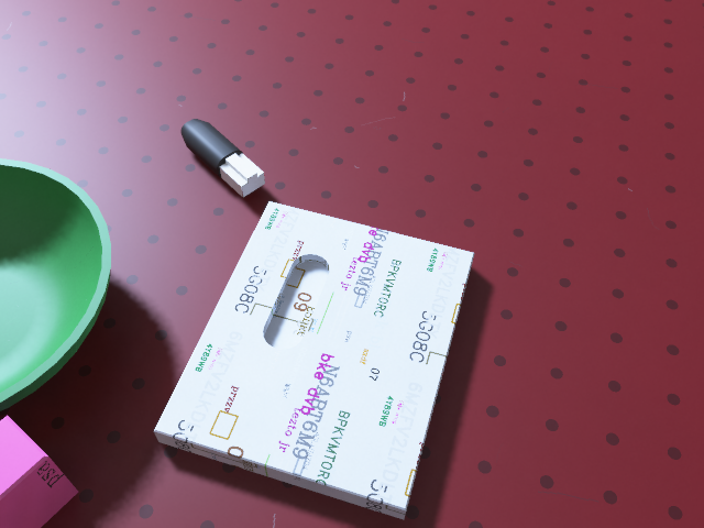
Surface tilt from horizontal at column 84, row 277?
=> 43°
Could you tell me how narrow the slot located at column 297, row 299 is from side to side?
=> 0.6 inches
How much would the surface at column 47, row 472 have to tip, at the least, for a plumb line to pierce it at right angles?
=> 90°
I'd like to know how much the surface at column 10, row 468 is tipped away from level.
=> 0°
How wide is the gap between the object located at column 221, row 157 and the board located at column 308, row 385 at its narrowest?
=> 0.5 inches
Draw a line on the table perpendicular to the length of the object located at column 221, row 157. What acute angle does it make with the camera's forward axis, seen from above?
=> 48°
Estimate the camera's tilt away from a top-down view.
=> 36°
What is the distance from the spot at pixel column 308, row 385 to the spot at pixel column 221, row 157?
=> 4.3 inches
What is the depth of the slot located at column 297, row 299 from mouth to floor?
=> 0.2 inches
